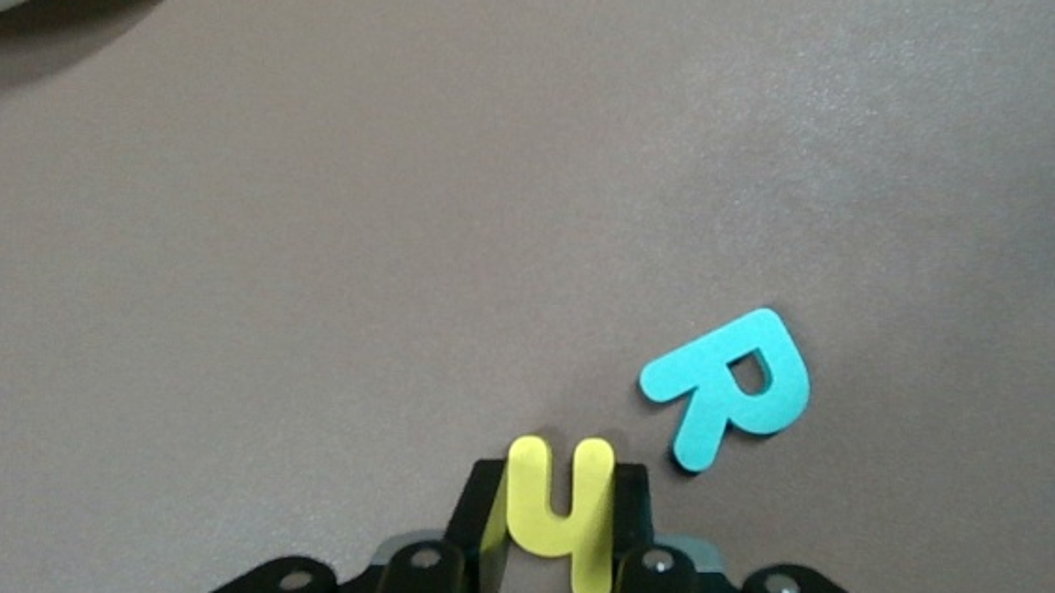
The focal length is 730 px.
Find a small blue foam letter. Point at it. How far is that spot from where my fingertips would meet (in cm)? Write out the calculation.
Where the fingertips would meet: pixel (558, 527), depth ≈ 16.4 cm
Small blue foam letter: pixel (696, 371), depth ≈ 16.0 cm
Forward = object depth - fingertip depth = 16.0 - 16.4 = -0.4 cm
Right of the fingertips ≈ 3.1 cm
Down from the fingertips ≈ -3.6 cm
Straight-line distance = sqrt(forward^2 + right^2 + down^2) = sqrt((-0.4)^2 + 3.1^2 + (-3.6)^2) = 4.8 cm
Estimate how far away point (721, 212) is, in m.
0.172
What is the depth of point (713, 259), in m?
0.170
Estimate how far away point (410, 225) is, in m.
0.175
